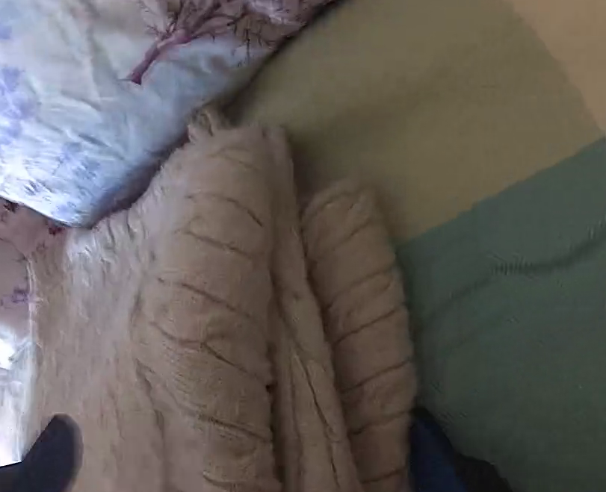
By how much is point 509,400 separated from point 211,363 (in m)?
0.074

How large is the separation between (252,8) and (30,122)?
0.096 m

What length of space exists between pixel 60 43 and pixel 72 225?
16.2 cm

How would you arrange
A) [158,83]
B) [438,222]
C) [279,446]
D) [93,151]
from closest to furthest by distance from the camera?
[279,446] < [438,222] < [158,83] < [93,151]

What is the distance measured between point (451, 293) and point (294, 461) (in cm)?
5.9

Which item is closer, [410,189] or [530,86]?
[530,86]

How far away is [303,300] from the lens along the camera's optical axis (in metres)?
0.118

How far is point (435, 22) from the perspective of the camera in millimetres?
119

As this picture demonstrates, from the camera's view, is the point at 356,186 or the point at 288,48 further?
the point at 288,48

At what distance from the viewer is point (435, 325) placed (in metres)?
0.119

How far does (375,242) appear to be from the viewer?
0.412 ft

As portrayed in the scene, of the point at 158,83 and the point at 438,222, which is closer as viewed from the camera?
the point at 438,222

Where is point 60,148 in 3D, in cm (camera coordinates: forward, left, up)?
(17.9, 10.4, 4.5)

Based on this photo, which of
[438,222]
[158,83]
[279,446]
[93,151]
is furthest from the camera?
[93,151]

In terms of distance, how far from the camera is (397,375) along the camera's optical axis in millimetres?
115

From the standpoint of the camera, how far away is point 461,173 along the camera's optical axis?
11.7cm

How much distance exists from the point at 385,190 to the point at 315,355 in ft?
0.173

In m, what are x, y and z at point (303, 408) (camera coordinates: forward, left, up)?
(0.103, -0.001, -0.038)

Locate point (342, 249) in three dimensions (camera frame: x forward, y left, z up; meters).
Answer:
(0.126, -0.011, -0.001)

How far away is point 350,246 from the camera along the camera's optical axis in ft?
0.413

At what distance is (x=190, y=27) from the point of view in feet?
0.437

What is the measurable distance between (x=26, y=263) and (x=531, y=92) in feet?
1.036

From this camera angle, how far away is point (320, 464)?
97 mm
